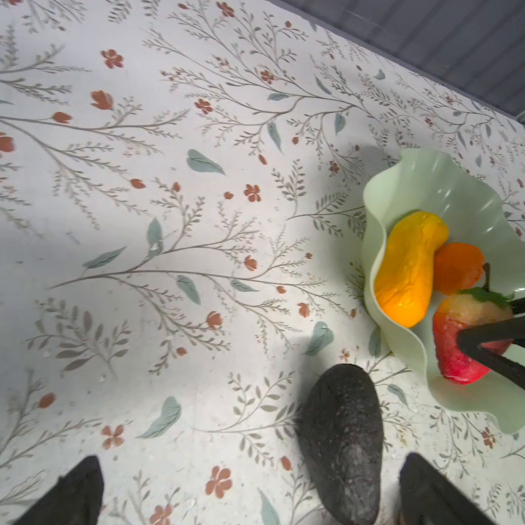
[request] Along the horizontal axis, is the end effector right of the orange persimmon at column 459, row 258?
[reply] No
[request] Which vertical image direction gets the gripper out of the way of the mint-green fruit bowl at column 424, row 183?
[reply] down
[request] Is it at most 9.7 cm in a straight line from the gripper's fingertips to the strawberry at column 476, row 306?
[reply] No
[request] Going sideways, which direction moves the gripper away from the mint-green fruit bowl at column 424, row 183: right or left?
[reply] left
